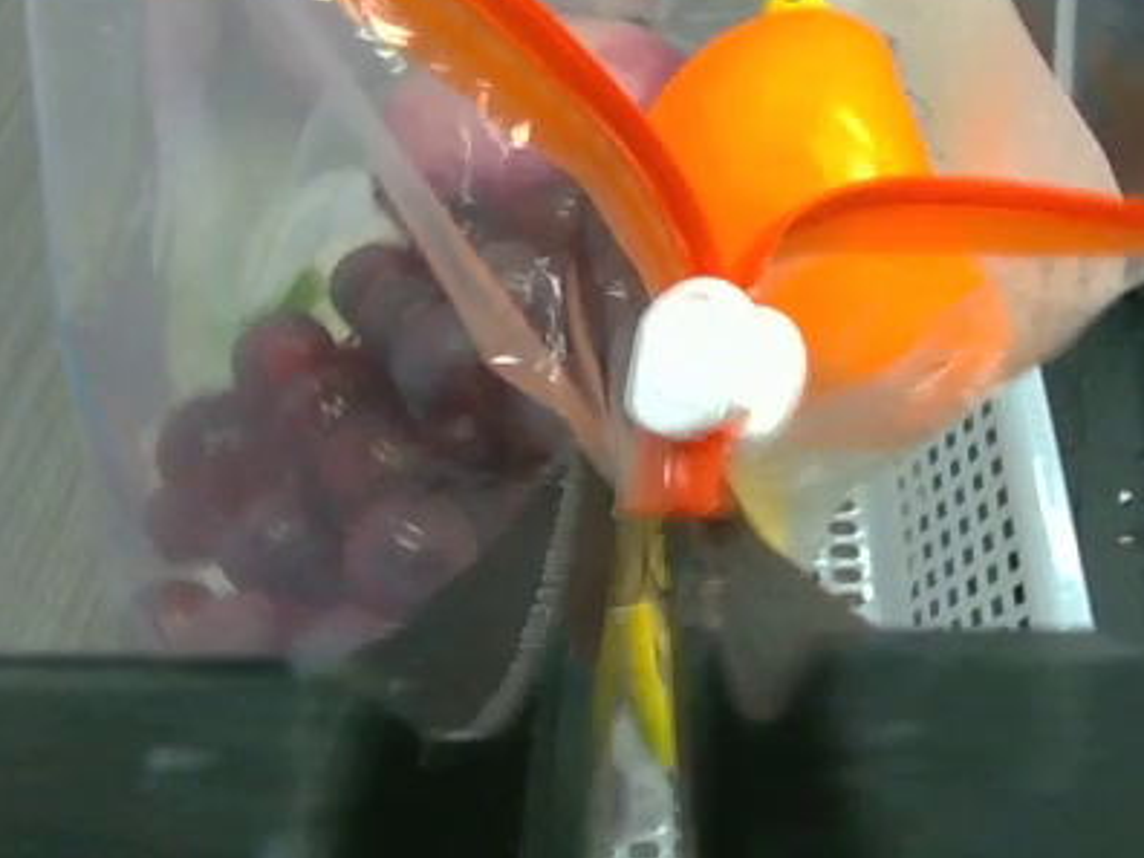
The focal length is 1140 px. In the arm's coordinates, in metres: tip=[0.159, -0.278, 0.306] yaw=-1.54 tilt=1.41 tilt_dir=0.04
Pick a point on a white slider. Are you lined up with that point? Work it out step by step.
White slider: pixel (715, 356)
Where the gripper would land if lowered straight down: (695, 804)
Error right in the image: about 0.010 m
Error up in the image: about -0.005 m, ignoring height (the point only appears above the landing spot because of the viewpoint)
Image right, in the arm's axes = (cos(yaw), sin(yaw)) = (cos(-1.54), sin(-1.54)) = (0.031, -1.000)
Image up, in the arm's axes = (-sin(yaw), cos(yaw)) = (1.000, 0.031)
Move = error right * image right + error up * image up = 0.010 * (0.031, -1.000) + (-0.005) * (1.000, 0.031) = (-0.005, -0.010) m
Goal = tip + move = (0.159, -0.278) + (-0.005, -0.010) = (0.154, -0.288) m
Distance to move = sqrt((-0.005)^2 + (-0.010)^2) = 0.011 m
Lined up (within 0.02 m)? 0.011 < 0.02, so yes
